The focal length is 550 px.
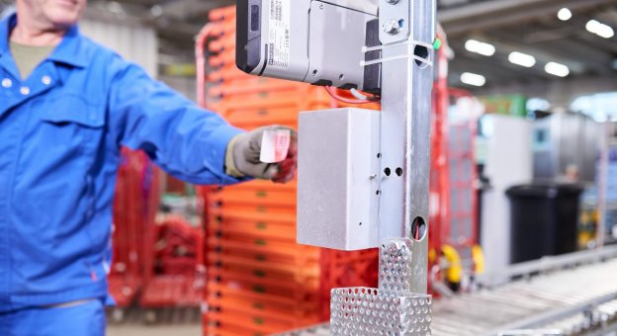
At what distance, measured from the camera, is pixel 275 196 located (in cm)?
349

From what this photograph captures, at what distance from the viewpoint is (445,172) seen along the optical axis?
17.5 ft

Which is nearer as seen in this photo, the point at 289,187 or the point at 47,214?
the point at 47,214

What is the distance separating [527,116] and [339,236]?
28.0ft

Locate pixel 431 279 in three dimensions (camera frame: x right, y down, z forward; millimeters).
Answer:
(841, 760, 3764)

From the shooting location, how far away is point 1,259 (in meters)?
1.90

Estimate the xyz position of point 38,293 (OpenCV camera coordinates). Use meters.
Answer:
(-0.94, 0.44, 1.92)

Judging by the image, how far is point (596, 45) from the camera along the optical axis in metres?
5.27

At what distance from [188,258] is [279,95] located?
4.47m

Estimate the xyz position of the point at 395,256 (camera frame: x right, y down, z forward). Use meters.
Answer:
(0.20, 0.20, 1.27)

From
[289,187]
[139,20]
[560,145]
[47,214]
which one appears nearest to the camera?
[47,214]

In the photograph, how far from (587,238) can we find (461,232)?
16.2 ft

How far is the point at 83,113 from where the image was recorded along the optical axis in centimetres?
204

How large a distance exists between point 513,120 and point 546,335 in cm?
654

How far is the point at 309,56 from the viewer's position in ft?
4.28

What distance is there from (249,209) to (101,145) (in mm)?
1627

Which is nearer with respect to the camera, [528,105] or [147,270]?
[147,270]

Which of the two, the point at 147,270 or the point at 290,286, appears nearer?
the point at 290,286

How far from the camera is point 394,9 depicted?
132 cm

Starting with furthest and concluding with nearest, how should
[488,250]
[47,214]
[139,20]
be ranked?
[139,20] > [488,250] > [47,214]

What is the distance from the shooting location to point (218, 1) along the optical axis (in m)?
9.88

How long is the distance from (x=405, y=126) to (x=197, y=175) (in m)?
0.84

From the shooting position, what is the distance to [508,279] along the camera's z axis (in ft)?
11.7
